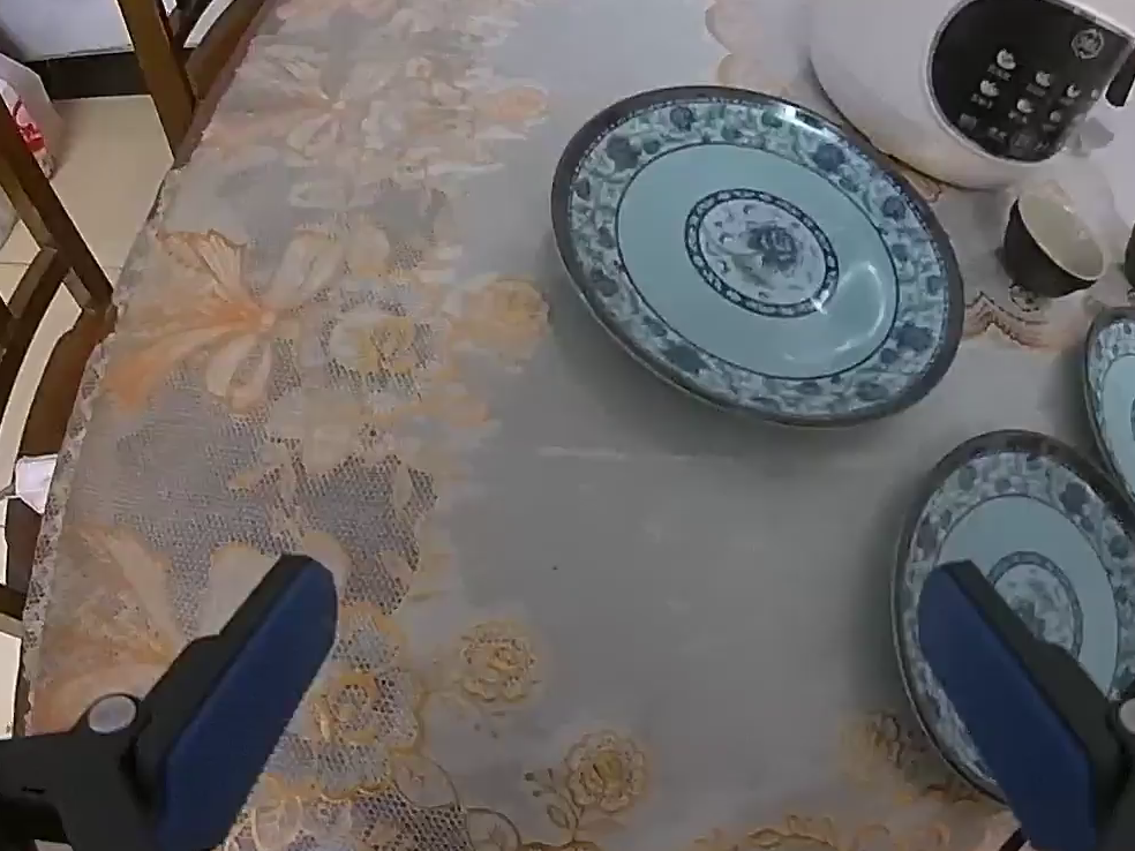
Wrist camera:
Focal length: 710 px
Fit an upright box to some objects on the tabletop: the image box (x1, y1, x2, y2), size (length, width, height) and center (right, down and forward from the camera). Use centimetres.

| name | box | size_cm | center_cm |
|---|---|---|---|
| blue floral plate | [551, 86, 963, 425] | [17.3, 16.2, 1.6] | [8.0, -7.5, 27.2] |

